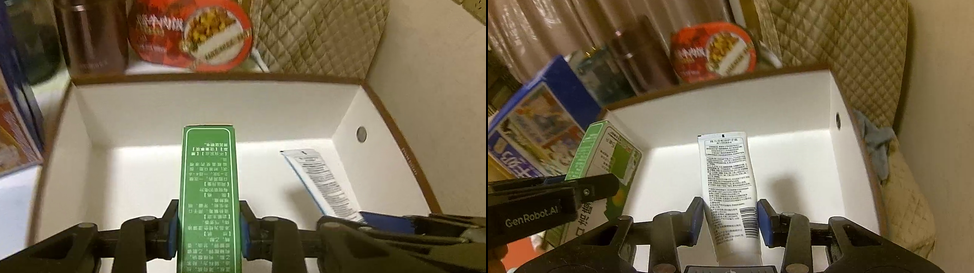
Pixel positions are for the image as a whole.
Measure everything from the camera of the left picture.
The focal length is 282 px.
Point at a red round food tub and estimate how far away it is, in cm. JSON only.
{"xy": [189, 29], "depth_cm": 42.2}
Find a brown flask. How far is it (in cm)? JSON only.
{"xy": [90, 16], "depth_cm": 34.8}
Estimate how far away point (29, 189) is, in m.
0.290
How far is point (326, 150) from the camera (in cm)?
37.8
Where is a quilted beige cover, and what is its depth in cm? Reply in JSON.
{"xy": [315, 16], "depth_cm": 52.3}
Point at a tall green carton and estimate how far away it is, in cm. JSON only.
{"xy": [208, 185], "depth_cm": 13.8}
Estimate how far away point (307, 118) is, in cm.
34.6
